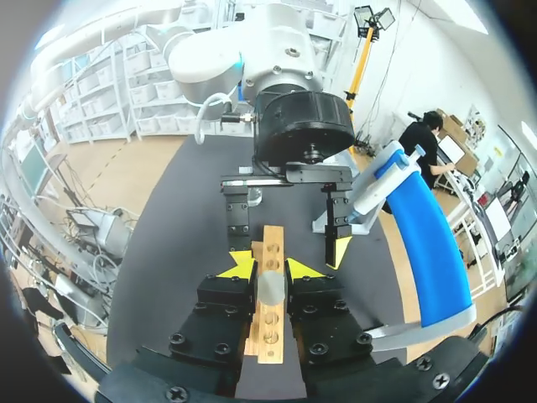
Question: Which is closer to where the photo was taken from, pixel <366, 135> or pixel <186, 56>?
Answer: Pixel <186, 56>

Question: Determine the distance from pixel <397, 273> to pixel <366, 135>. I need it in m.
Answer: 1.99 meters

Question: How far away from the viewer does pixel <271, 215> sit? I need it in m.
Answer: 0.44 meters

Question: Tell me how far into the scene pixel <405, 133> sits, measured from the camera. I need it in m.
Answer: 1.12 meters

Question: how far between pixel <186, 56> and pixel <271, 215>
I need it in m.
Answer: 0.38 meters

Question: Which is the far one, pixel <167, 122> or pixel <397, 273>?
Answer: Pixel <167, 122>

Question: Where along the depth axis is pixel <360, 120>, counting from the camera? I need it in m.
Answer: 2.14 meters

